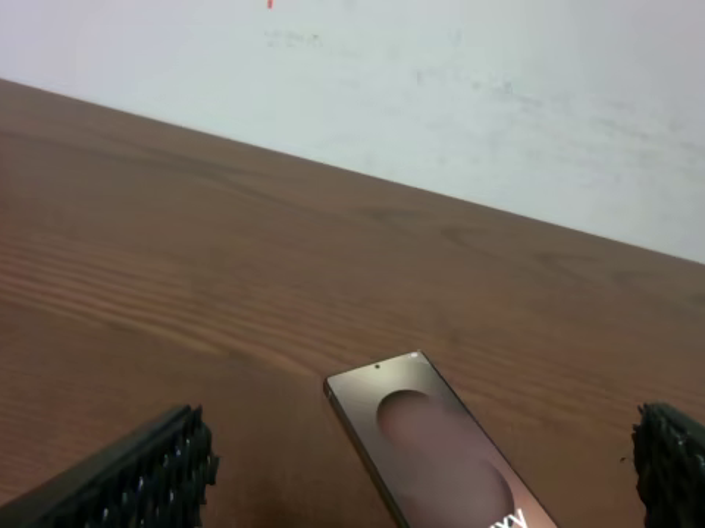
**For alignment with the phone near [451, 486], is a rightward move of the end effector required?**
Yes

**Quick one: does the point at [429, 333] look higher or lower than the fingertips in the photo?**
Higher

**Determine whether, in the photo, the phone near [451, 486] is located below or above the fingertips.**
Below

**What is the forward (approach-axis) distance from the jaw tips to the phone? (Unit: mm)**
About 111 mm

